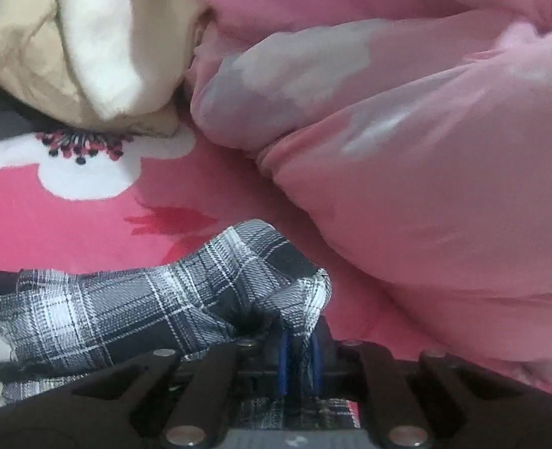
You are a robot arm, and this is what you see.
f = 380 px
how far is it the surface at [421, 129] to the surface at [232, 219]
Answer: 22.2 centimeters.
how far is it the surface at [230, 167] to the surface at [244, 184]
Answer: 2.8 centimeters.
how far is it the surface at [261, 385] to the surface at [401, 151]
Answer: 12.1 centimeters.
